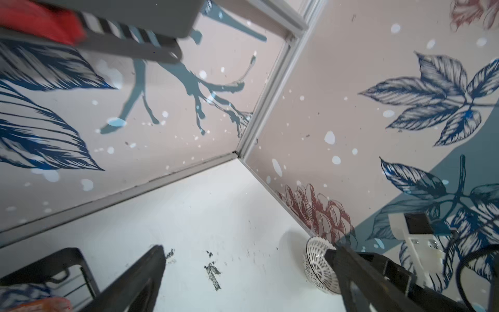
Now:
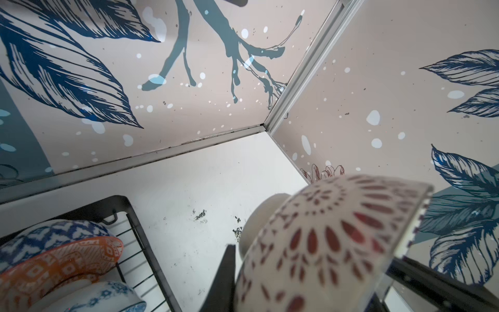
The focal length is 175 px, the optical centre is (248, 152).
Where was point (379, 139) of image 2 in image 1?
[337, 156]
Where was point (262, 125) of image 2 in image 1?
[234, 153]
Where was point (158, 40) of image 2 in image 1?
[115, 87]
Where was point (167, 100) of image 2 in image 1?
[130, 140]
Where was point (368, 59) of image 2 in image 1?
[317, 88]
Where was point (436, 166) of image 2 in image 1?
[387, 176]
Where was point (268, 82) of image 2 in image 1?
[234, 113]
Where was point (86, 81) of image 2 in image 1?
[35, 131]
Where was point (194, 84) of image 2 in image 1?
[157, 122]
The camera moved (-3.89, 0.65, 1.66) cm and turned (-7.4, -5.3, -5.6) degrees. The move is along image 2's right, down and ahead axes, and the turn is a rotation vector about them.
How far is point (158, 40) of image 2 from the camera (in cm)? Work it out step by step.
In image 1: (115, 87)
Lens distortion: small, but non-square pixels can throw off triangulation
Depth by eye ≈ 26.8 cm
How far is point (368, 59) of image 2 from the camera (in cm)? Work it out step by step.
In image 1: (317, 88)
Lens distortion: small, but non-square pixels can throw off triangulation
Depth by eye ≈ 42.4 cm
